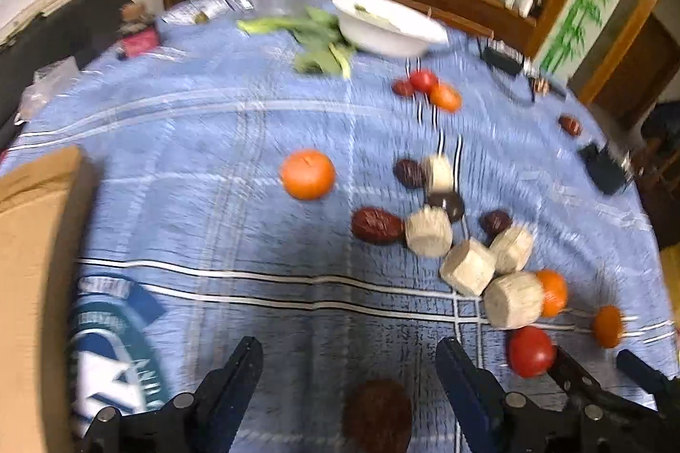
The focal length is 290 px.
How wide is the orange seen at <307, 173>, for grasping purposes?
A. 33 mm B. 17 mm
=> A.
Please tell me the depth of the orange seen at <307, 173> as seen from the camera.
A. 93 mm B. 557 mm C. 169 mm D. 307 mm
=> C.
